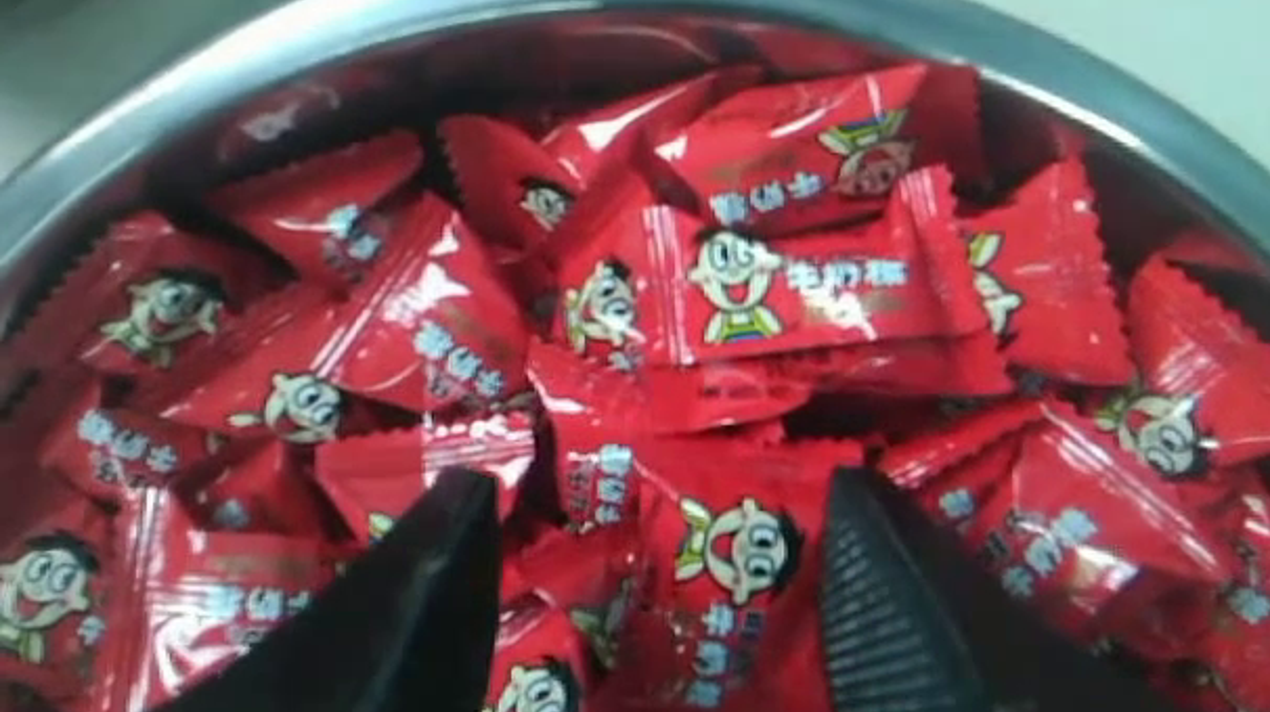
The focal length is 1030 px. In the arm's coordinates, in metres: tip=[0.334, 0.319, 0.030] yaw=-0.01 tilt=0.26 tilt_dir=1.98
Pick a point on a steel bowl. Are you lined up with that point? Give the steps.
Steel bowl: at (548, 28)
Going straight down, the gripper lands at: (672, 502)
Offset right in the image ≈ -0.017 m
Offset up in the image ≈ 0.059 m
Image right, in the arm's axes = (cos(yaw), sin(yaw)) = (cos(-0.01), sin(-0.01)) = (1.000, -0.010)
Image up, in the arm's axes = (-sin(yaw), cos(yaw)) = (0.010, 1.000)
Move = offset right · image right + offset up · image up = -0.017 · (1.000, -0.010) + 0.059 · (0.010, 1.000) = (-0.016, 0.059) m
Target = tip + move = (0.334, 0.319) + (-0.016, 0.059) = (0.318, 0.378) m
Distance to move = √((-0.016)² + 0.059²) = 0.061 m
Lined up (within 0.02 m)? 0.061 ≥ 0.02, so no
